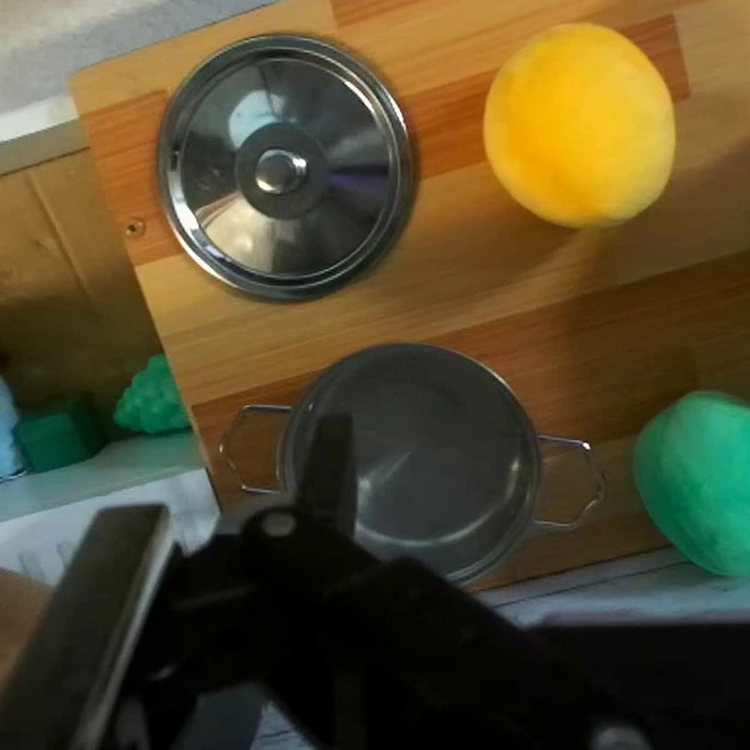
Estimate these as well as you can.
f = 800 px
### Roughly how far is the smaller shallow silver pot at pixel column 447, row 441 from the silver lid at pixel column 287, row 176 in the actual scene? (in m)
0.134 meters

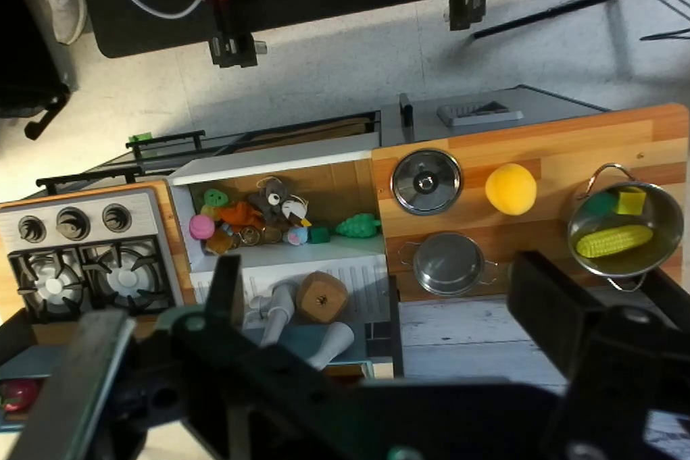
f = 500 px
### Roughly how far is the smaller shallow silver pot at pixel column 450, row 262 from the silver lid at pixel column 426, row 175 in the actual scene? (in m)
0.148 meters

